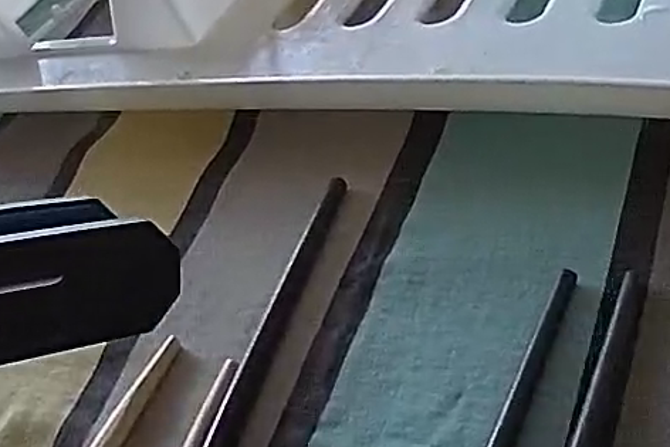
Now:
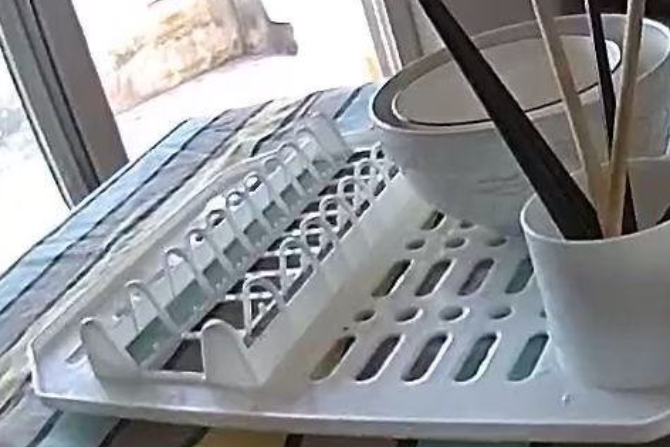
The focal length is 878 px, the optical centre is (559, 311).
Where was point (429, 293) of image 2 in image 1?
out of view
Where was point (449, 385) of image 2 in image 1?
[496, 27]
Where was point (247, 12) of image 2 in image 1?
out of view
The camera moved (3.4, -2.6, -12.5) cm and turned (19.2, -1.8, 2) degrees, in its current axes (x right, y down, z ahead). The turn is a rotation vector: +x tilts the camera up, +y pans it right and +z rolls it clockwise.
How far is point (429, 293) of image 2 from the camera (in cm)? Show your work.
In image 1: out of view, so can't triangulate
Depth by eye ~ 41.0 cm
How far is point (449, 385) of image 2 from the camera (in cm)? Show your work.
In image 1: (496, 27)
Lens distortion: too large to triangulate
Depth by eye ~ 33.9 cm
